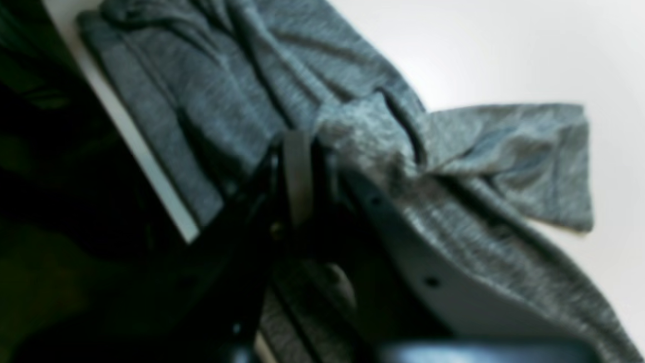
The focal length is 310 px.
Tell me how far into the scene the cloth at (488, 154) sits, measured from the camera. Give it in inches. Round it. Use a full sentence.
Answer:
The distance from the camera to the cloth at (488, 154) is 8 inches.
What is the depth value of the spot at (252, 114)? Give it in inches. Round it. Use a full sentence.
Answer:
Seen from the camera, the spot at (252, 114) lies at a depth of 8 inches.
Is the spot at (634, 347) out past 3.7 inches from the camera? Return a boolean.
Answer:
true
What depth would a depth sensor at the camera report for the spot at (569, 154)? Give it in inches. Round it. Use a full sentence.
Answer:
In this image, the depth of the spot at (569, 154) is roughly 9 inches.
